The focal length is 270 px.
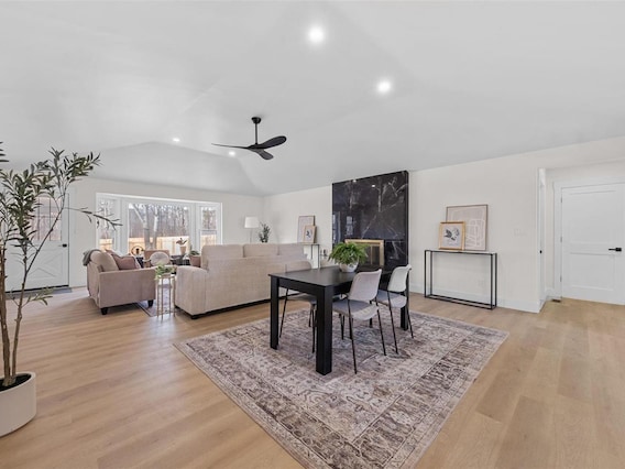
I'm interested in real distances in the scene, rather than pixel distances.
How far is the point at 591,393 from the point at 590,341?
1.31m

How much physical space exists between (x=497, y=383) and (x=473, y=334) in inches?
42.0

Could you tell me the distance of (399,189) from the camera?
5414 millimetres

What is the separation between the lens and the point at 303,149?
17.9 feet

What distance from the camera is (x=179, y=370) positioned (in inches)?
90.9

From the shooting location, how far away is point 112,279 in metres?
3.83

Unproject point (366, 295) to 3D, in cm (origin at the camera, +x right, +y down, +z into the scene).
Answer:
(50, 56, 253)

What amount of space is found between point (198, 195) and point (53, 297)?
3892 millimetres

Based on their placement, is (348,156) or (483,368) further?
(348,156)

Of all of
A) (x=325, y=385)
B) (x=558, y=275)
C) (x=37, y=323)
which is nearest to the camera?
(x=325, y=385)

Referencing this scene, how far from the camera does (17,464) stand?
1.37 metres

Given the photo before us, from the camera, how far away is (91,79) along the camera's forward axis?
99.9 inches

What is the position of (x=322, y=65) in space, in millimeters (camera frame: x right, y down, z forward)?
(103, -1722, 2793)

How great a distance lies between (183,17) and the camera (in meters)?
1.98

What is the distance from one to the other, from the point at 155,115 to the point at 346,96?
2.54m

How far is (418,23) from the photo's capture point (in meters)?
2.19

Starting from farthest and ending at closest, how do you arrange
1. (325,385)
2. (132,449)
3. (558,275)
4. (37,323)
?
(558,275) → (37,323) → (325,385) → (132,449)

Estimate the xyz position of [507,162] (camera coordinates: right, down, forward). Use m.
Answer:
(3.01, -1.11, 4.29)

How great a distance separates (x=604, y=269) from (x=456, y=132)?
11.0 ft

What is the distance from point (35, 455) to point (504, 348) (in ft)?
12.0

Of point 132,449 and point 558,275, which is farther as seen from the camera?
point 558,275

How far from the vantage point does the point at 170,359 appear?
2499 mm

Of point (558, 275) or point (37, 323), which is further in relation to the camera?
point (558, 275)
